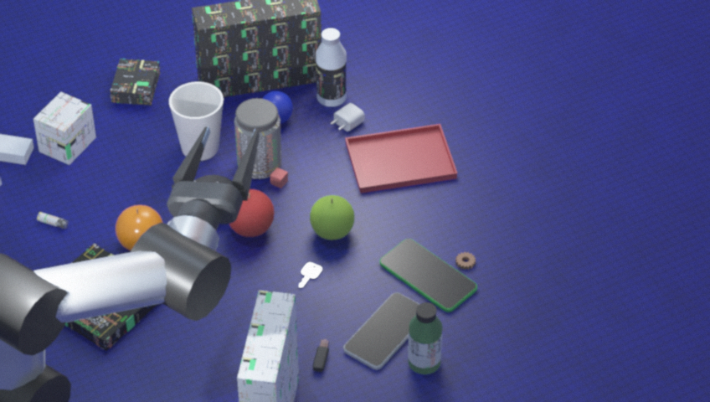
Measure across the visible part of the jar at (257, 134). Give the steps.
Actual span: about 13.4 cm
Opposite edges: (256, 99), (259, 177)
Apparent span = sqrt((259 - 256)^2 + (177 - 99)^2) = 78 px
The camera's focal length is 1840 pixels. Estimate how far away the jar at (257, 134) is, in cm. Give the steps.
Depth = focal length * actual span / apparent span = 1840 * 13.4 / 78 = 316.1 cm
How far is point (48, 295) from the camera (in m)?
2.389
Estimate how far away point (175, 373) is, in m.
2.787
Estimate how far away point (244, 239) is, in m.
2.978
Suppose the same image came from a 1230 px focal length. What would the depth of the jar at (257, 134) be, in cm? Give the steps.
Depth = focal length * actual span / apparent span = 1230 * 13.4 / 78 = 211.3 cm
